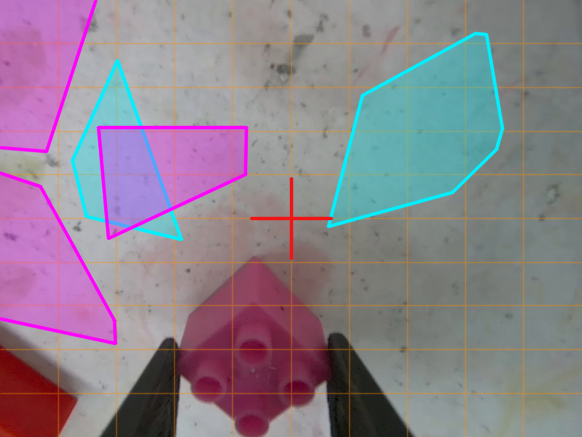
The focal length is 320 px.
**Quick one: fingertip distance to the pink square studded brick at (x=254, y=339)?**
2.1 cm.

